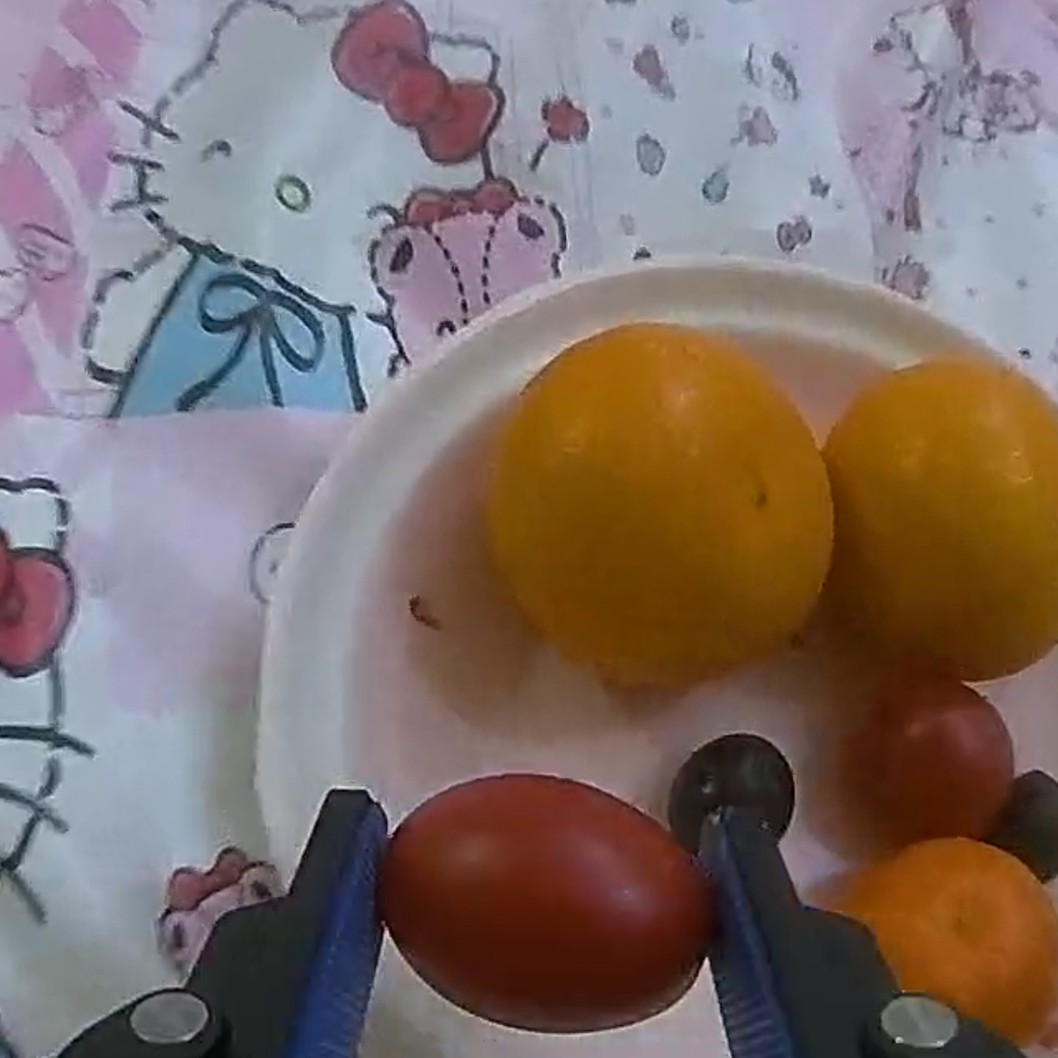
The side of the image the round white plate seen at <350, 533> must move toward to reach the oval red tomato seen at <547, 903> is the right.
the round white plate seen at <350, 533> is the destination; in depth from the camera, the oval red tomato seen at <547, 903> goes farther
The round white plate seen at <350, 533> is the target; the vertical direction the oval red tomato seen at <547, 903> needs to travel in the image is up.
